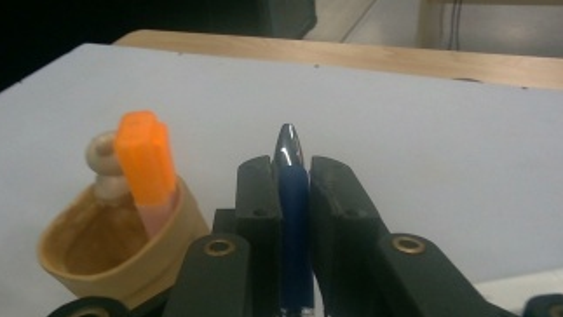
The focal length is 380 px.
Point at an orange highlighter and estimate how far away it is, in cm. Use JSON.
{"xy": [140, 141], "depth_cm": 15.2}
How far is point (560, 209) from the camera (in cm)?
23.9
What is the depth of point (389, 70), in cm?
43.0
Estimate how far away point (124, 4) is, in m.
1.18
